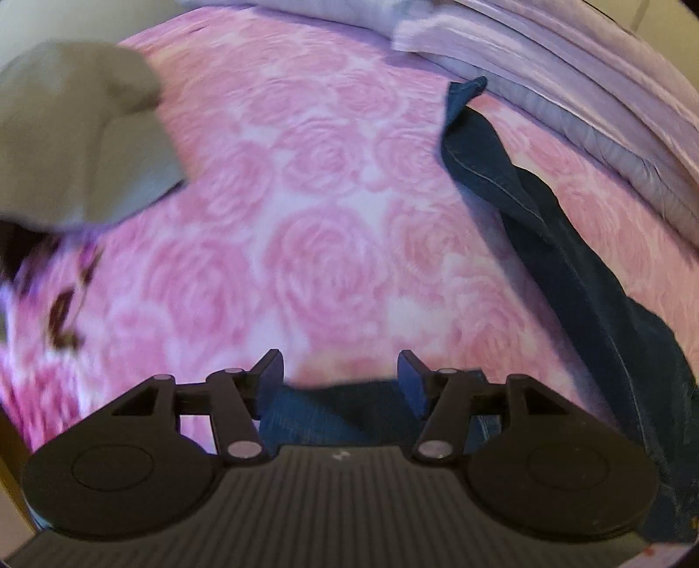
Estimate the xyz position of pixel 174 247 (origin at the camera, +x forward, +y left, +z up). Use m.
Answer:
(0.277, 0.156, 0.033)

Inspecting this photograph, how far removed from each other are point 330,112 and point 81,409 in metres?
0.437

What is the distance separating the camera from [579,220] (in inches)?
14.74

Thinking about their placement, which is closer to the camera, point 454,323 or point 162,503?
point 162,503

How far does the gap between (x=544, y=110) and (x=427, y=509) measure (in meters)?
0.626

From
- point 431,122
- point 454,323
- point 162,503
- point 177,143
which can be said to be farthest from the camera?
point 431,122

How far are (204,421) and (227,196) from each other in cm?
21.6

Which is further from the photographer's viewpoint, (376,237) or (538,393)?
(376,237)

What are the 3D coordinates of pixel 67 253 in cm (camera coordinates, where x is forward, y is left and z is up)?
(25.2, 28.8, 3.1)

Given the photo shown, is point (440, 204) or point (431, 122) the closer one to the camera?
point (440, 204)

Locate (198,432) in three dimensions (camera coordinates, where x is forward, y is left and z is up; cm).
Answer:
(20.5, 10.5, -10.9)

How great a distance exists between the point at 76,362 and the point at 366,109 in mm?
452

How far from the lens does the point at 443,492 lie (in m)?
0.049

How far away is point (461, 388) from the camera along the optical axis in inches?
3.58

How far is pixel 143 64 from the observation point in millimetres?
360

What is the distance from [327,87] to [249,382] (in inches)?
18.01

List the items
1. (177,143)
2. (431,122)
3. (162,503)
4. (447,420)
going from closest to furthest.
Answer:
(162,503) < (447,420) < (177,143) < (431,122)

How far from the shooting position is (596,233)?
1.213 ft

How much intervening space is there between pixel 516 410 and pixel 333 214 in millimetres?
270

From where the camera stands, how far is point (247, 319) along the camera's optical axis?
25.8cm

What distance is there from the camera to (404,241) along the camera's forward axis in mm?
313

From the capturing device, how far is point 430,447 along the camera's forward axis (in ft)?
0.205

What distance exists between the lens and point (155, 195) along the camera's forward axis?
11.37 inches
